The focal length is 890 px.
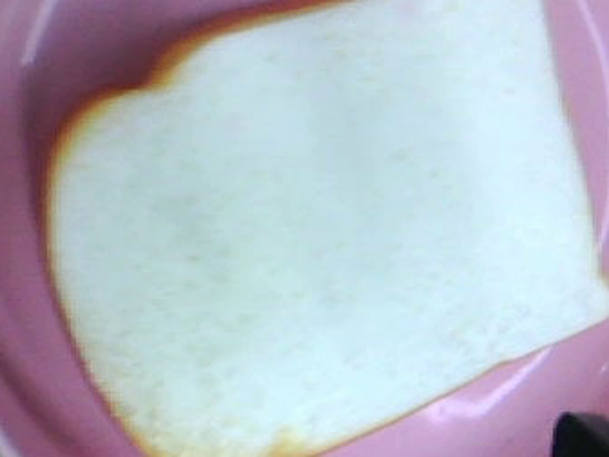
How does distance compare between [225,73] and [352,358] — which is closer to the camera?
[225,73]

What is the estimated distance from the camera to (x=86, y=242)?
0.591 feet

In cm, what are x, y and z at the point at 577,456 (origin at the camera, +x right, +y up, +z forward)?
(3.4, -2.8, 11.2)

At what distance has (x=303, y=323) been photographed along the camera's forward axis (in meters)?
0.199

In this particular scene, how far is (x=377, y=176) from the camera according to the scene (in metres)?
0.200

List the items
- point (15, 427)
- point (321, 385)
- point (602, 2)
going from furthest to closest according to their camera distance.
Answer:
point (602, 2), point (321, 385), point (15, 427)

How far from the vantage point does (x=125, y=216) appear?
0.181 meters

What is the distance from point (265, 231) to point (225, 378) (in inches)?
1.34

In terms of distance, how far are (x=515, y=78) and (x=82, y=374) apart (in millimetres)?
120

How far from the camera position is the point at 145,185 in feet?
0.596

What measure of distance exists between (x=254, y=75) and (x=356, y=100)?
0.079 feet

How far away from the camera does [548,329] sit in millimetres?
226

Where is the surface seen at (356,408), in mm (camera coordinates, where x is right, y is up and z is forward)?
(12, -42, 210)

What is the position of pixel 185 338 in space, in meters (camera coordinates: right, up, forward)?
(-0.026, -0.024, 0.191)

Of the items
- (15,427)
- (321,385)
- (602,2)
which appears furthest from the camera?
(602,2)

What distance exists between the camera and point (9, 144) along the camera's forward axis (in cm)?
18.4

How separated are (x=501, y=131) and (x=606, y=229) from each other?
2.38 inches

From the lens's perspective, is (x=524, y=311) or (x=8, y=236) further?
(x=524, y=311)

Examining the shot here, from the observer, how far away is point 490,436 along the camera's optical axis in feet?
0.820

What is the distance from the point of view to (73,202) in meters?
0.178

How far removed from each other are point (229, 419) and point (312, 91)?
0.247 ft

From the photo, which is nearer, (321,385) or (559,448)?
(559,448)

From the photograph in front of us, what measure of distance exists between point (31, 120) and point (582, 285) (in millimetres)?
139
